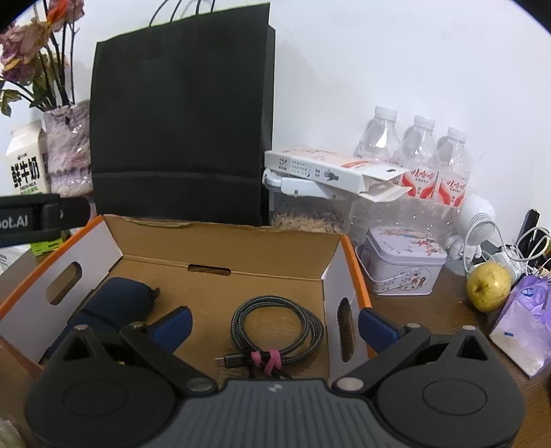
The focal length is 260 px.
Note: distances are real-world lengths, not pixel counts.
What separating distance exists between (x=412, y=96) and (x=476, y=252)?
0.943 ft

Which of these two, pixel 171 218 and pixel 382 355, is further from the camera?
pixel 171 218

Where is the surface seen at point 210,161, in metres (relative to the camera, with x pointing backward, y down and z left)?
(-0.270, -0.098, 0.074)

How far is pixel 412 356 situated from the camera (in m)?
0.07

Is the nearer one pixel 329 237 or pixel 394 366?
pixel 394 366

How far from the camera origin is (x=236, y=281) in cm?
31.4

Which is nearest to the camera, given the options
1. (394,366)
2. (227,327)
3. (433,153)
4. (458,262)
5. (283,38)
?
(394,366)

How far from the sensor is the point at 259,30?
0.609 feet

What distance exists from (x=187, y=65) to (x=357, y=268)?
28.1 centimetres

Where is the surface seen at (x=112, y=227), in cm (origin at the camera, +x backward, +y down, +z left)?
(-30.8, -3.0, 23.1)

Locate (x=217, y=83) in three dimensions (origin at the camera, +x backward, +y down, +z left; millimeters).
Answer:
(-224, -174, 61)

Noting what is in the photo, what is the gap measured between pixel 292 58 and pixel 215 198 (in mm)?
234

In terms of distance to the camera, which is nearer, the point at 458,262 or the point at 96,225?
the point at 96,225

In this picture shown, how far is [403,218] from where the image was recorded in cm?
34.1

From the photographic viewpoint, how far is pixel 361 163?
0.867 feet

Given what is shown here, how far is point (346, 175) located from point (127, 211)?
11.28 inches

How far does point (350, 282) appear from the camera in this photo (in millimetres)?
232

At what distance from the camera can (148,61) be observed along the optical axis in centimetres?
21.5

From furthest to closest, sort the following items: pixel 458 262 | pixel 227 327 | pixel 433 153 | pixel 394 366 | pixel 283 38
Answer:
1. pixel 458 262
2. pixel 433 153
3. pixel 283 38
4. pixel 227 327
5. pixel 394 366

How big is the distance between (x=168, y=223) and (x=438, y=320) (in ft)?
1.18

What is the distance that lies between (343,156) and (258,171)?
0.12 metres

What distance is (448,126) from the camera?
1.002ft

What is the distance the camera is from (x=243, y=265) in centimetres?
32.2
